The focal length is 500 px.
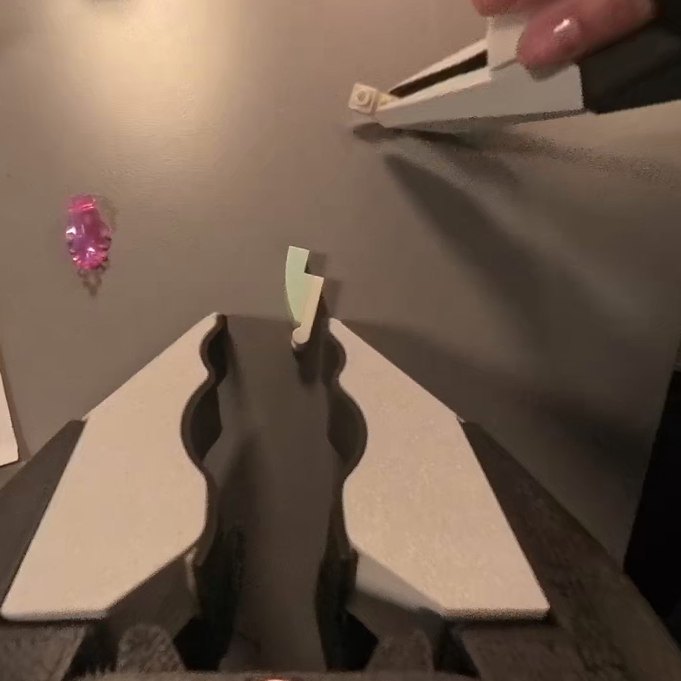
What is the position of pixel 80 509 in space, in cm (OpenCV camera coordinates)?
(-4.0, 2.6, 7.1)

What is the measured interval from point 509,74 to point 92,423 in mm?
136

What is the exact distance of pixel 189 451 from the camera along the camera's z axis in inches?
3.31

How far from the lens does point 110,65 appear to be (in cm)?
17.9

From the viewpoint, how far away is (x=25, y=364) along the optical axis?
0.448ft

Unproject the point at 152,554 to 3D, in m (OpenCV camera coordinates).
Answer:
(-0.027, 0.030, 0.065)

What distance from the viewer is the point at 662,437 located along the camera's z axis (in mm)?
272

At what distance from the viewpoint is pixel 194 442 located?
0.296 ft

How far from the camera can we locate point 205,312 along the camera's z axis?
5.99 inches

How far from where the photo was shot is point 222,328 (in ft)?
0.42

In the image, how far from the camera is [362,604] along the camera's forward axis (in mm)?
72

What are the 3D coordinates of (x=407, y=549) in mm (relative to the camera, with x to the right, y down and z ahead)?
(9, 30, 71)

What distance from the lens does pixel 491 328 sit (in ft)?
0.55
